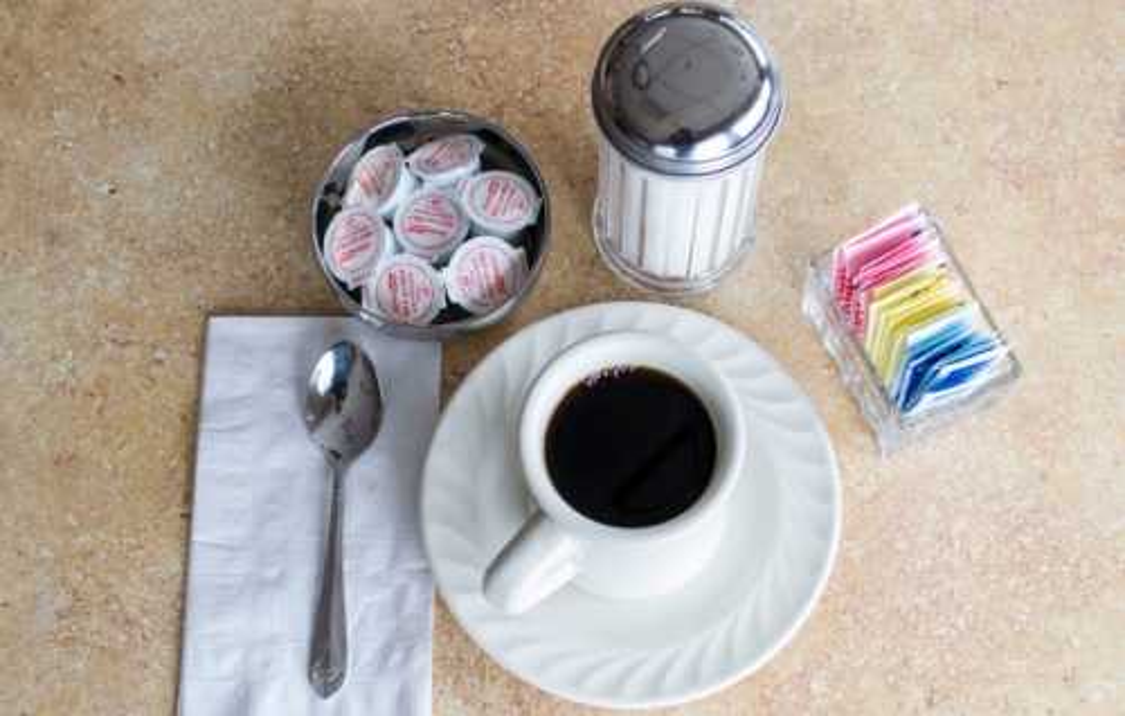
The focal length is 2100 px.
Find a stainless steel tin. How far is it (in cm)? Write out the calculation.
Location: (412, 138)
Opposite edges: (313, 212), (550, 201)
Size in the image = sqrt((550 - 313)^2 + (212 - 201)^2) = 237 px
True size ≈ 10.1 cm
Distance from the camera = focal length * true size / size in the image = 2100 * 10.1 / 237 = 89.5 cm
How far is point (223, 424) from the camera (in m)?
0.88
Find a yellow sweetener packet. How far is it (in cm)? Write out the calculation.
Location: (910, 318)
Opposite edges: (871, 361), (948, 275)
Size in the image = sqrt((948 - 871)^2 + (361 - 275)^2) = 115 px
True size ≈ 4.6 cm
Distance from the camera = focal length * true size / size in the image = 2100 * 4.6 / 115 = 84.0 cm
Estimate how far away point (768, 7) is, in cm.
93.9
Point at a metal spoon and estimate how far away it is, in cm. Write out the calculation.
Location: (340, 444)
Opposite edges: (327, 696), (345, 341)
Size in the image = sqrt((345 - 327)^2 + (696 - 341)^2) = 355 px
True size ≈ 14.7 cm
Distance from the camera = focal length * true size / size in the image = 2100 * 14.7 / 355 = 87.0 cm
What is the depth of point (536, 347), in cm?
85.5
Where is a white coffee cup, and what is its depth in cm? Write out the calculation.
Location: (590, 539)
Opposite edges: (516, 613), (689, 347)
Size in the image = sqrt((689 - 516)^2 + (613 - 347)^2) = 317 px
True size ≈ 11.7 cm
Distance from the camera = focal length * true size / size in the image = 2100 * 11.7 / 317 = 77.5 cm
